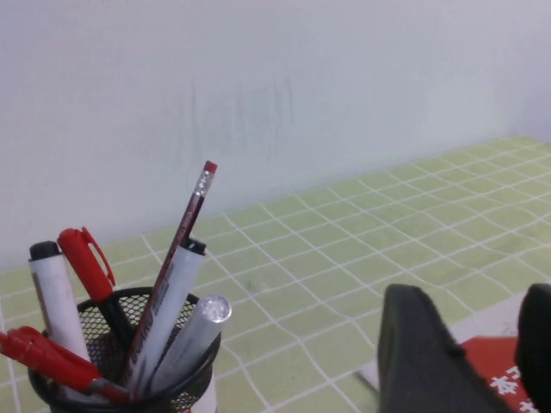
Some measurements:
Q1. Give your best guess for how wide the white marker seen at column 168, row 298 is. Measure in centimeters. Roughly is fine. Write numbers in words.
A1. Two centimetres.

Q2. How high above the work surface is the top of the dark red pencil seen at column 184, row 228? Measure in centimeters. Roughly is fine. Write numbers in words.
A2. Sixteen centimetres.

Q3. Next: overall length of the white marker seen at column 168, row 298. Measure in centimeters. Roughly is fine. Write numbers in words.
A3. Eight centimetres.

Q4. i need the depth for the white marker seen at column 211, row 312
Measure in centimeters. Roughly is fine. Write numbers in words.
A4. Twenty-two centimetres.

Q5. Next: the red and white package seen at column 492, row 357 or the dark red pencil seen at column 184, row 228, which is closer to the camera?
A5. The dark red pencil.

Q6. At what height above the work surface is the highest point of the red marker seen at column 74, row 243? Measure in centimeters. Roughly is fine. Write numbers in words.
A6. Fourteen centimetres.

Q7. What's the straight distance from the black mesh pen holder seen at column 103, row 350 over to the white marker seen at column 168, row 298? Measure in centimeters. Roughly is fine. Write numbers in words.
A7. Five centimetres.

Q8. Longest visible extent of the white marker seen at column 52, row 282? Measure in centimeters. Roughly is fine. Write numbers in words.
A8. Five centimetres.

